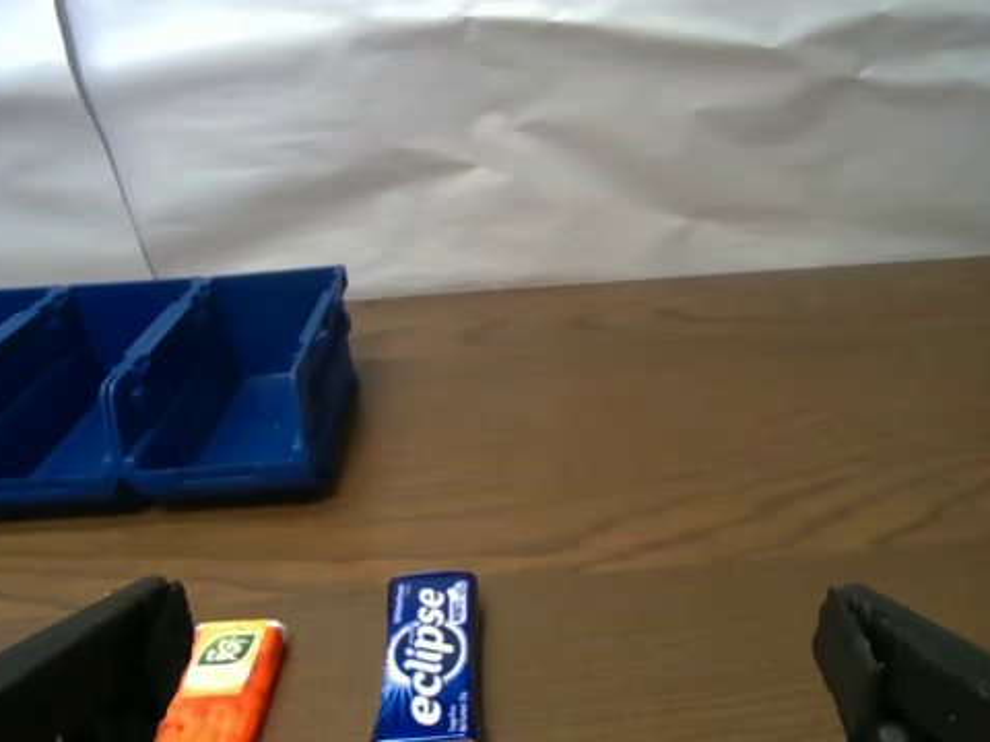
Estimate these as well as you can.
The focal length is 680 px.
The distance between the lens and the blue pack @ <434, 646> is 265 mm.
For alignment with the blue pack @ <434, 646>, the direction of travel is left.
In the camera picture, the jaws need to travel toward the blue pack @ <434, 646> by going down.
